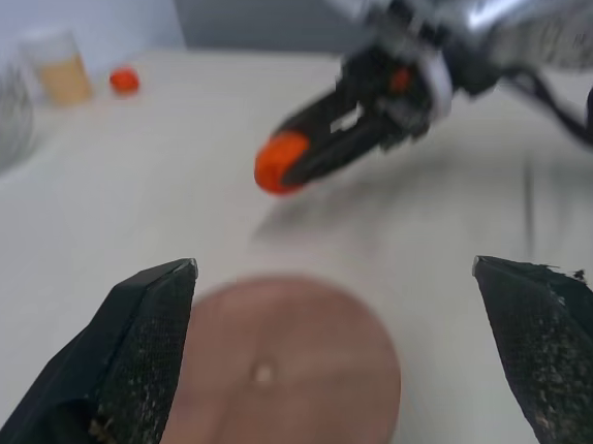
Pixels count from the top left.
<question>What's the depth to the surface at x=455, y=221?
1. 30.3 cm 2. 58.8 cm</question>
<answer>1</answer>
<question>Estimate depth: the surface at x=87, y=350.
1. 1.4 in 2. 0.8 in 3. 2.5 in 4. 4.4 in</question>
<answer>3</answer>
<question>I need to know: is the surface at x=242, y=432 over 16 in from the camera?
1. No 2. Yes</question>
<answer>1</answer>
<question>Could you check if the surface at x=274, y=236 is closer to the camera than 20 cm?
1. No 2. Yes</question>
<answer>1</answer>
